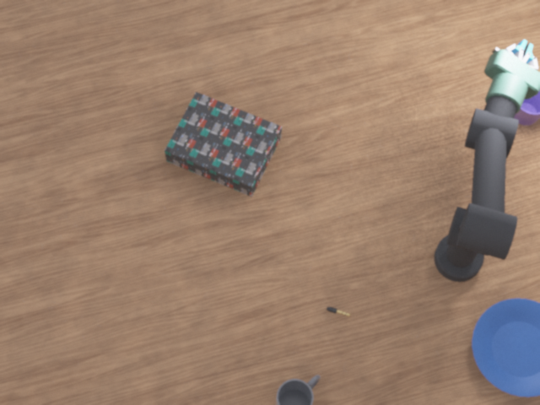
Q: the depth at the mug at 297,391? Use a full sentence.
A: From the viewpoint of this photo, the mug at 297,391 is 2.19 m away.
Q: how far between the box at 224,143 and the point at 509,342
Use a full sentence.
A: The estimated distance from the point at 509,342 to the box at 224,143 is 0.75 m.
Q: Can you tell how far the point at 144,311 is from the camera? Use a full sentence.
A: The distance between the camera and the point at 144,311 comes out to 2.26 m.
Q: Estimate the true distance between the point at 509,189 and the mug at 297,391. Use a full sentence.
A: The distance of the point at 509,189 from the mug at 297,391 is about 0.66 m.
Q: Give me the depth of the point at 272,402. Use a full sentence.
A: Relative to the camera, the point at 272,402 sits at a depth of 2.19 m.
